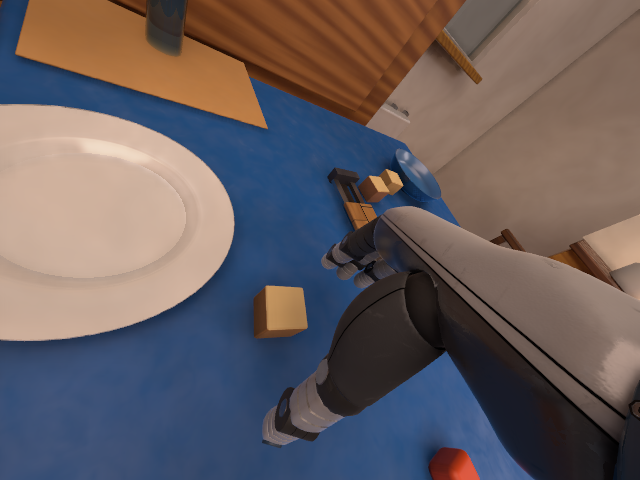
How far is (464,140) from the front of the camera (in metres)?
2.93

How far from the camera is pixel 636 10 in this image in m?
2.04

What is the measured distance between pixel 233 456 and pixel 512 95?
139.96 inches

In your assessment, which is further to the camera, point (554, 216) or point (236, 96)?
point (554, 216)

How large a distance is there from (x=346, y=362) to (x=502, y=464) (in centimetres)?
52.4

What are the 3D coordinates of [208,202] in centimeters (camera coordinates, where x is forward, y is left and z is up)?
(32.4, 15.5, 5.2)

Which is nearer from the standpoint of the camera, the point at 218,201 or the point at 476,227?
the point at 218,201

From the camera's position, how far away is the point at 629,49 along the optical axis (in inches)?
81.85

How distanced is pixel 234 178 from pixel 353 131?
1.791 ft

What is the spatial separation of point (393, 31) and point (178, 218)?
0.90 metres

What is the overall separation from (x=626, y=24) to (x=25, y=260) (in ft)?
13.25

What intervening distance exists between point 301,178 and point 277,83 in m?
0.52

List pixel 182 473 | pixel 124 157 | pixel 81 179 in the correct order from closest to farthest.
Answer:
pixel 182 473
pixel 81 179
pixel 124 157

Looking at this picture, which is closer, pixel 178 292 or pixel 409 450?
pixel 178 292

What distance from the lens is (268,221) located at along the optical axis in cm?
38.8

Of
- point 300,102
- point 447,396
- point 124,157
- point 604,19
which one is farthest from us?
point 604,19

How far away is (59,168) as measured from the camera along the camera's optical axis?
257 mm

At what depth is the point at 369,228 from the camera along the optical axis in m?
0.19

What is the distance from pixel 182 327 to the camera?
0.816ft

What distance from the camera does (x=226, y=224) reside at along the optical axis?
0.32 metres

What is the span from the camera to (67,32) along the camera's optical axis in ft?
1.16

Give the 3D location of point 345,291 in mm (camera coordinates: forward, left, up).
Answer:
(402, -44, -89)

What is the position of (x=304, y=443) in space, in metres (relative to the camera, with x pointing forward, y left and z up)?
(0.255, 0.017, -0.222)
